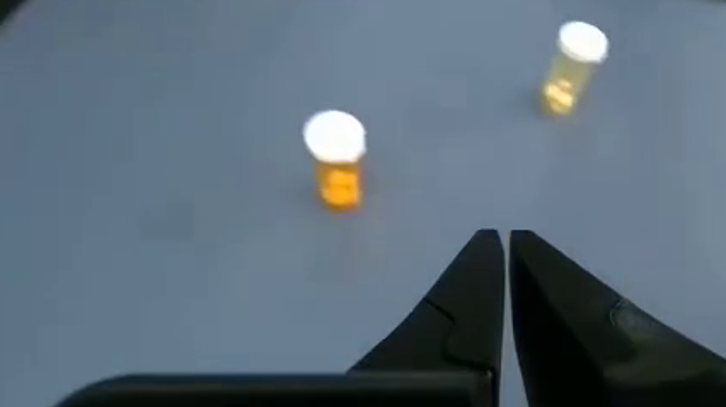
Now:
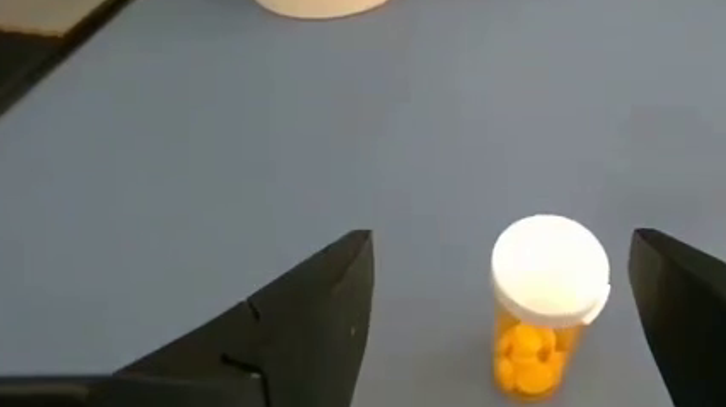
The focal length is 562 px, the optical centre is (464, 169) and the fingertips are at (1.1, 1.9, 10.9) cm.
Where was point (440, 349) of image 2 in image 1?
[294, 186]
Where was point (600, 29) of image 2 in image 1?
out of view
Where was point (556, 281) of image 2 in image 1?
[339, 145]
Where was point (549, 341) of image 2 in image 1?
[350, 178]
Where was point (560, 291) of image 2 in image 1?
[340, 149]
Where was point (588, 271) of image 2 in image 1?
[356, 141]
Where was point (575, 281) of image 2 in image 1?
[348, 145]
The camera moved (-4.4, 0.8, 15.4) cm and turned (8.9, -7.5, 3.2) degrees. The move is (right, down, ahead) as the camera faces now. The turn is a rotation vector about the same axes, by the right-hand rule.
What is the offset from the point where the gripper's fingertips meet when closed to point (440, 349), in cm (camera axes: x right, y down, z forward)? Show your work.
In image 1: (294, 186)
Lens distortion: small
Without the rotation = (294, 186) rotated by (-8.9, 7.5, -3.2) degrees = (373, 280)
Shift in y = 280 - 349 = -69 px
Pixels from centre = 280 - 169 = 111 px
Depth = (focal length * move down - pixels from centre * move ahead) / shift = (562 * 0.8 - 111 * 15.4) / (-69) = (449.6 - 1709.4) / (-69) = -1259.8 / (-69) = 18.3 cm
Right of the camera = (x - centre x) * depth / focal length = (440 - 464) * 18.3 / 562 = -0.8 cm
Down from the camera = (y - centre y) * depth / focal length = (349 - 169) * 18.3 / 562 = 5.9 cm
Offset = (right, down, depth) - fingertips = (-0.8, 5.9, 18.3) - (1.1, 1.9, 10.9) = (-1.9, 4.0, 7.4) cm
Between the fingers? no
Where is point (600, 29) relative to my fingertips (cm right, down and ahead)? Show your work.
In image 1: out of view, so can't triangulate
Estimated depth: about 29.1 cm
Right of the camera = (x - centre x) * depth / focal length = (600 - 464) * 29.1 / 562 = 7.0 cm
Down from the camera = (y - centre y) * depth / focal length = (29 - 169) * 29.1 / 562 = -7.2 cm
Offset = (right, down, depth) - fingertips = (7.0, -7.2, 29.1) - (1.1, 1.9, 10.9) = (5.9, -9.1, 18.2) cm
Between the fingers? no
